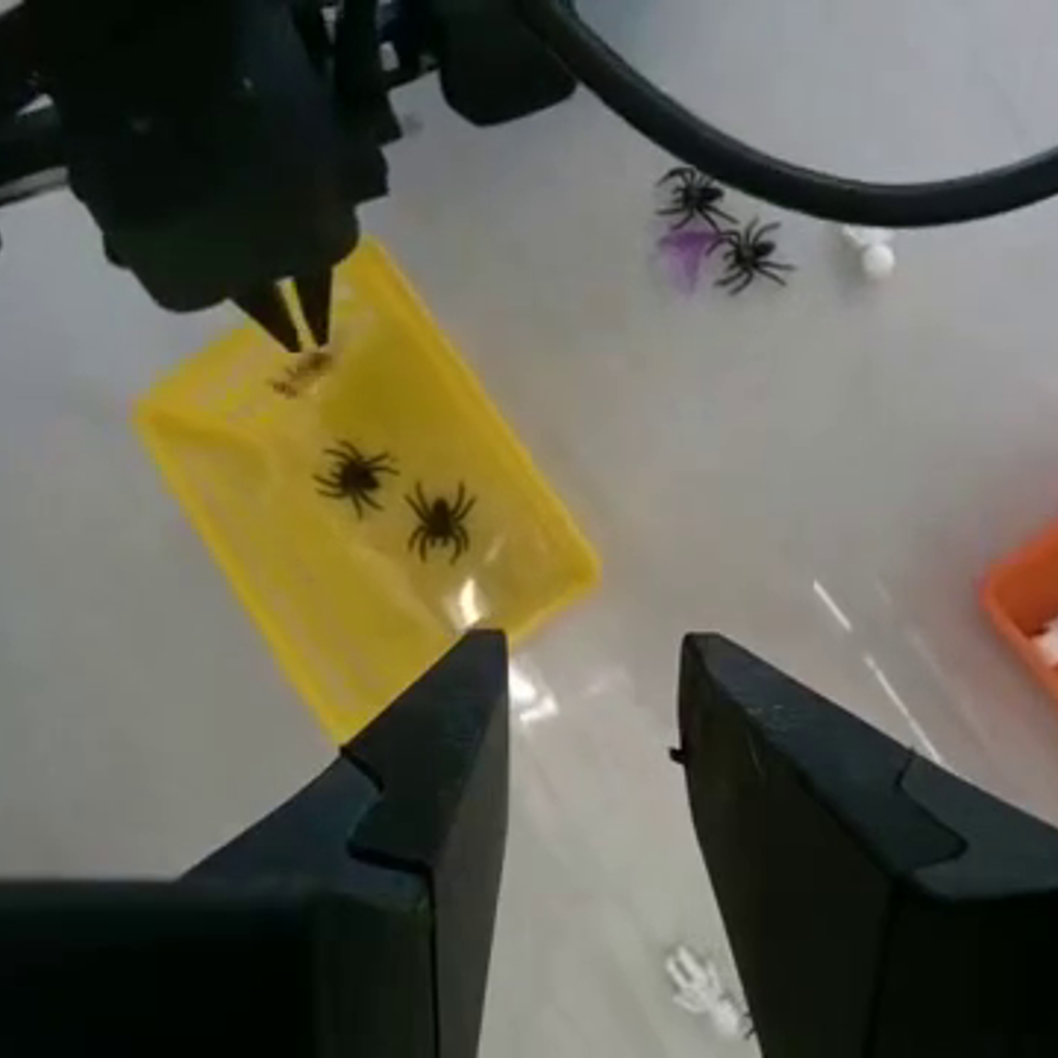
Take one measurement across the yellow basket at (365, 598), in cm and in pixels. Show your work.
Actual span ≈ 12.2 cm
Edges: (232, 583), (492, 406)
Span in the image = √((492 - 232)² + (583 - 406)²) = 315 px
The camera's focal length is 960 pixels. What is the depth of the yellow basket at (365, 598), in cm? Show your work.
Depth = focal length × actual span / span in the image = 960 × 12.2 / 315 = 37.2 cm
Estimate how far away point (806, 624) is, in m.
0.369
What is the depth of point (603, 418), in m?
0.384
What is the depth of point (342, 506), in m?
0.393
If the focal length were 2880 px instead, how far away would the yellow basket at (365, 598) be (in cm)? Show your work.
Depth = focal length × actual span / span in the image = 2880 × 12.2 / 315 = 111.5 cm
